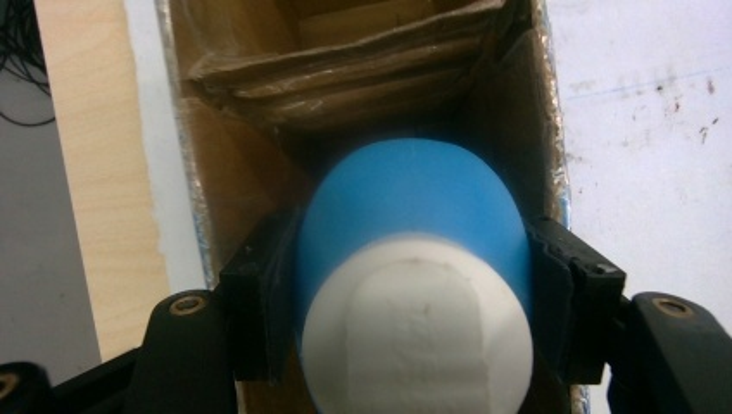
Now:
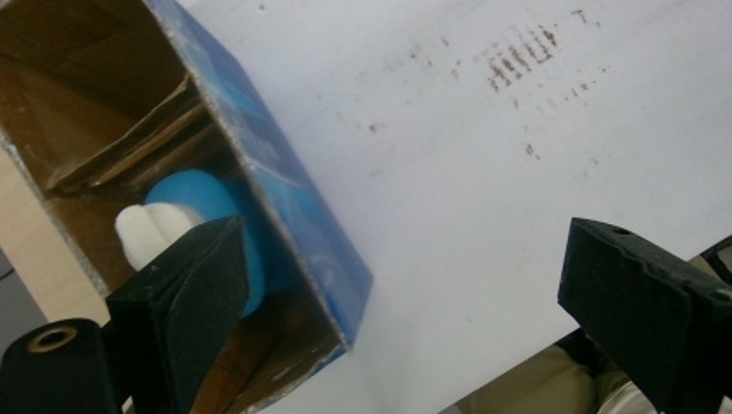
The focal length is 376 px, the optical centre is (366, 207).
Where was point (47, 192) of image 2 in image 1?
[186, 82]
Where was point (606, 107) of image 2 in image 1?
out of view
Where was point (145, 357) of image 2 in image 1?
on the gripper
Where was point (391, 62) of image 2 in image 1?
[627, 85]
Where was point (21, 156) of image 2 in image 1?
[171, 7]
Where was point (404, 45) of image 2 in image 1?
[655, 70]
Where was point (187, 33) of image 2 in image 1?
out of view
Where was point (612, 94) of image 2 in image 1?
out of view
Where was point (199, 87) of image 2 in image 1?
[538, 14]
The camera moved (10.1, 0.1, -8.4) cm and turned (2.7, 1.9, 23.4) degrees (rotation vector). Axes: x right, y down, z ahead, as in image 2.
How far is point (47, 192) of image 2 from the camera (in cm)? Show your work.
Match in image 1: (186, 82)
Lens distortion: small
Corrected for the turn = (186, 82) rotated by (-2.7, -1.9, -23.4) degrees = (141, 183)
Disparity in x = 141 − 47 = 94 px
Pixels from centre = 141 − 366 = -225 px
Depth = (focal length × move right − pixels from centre × move ahead) / disparity = (376 × 10.1 − (-225) × (-8.4)) / 94 = (3797.6 − 1890) / 94 = 1907.6 / 94 = 20.3 cm
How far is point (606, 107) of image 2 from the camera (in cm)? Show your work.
Match in image 1: out of view, so can't triangulate
Estimated depth ≈ 33.8 cm
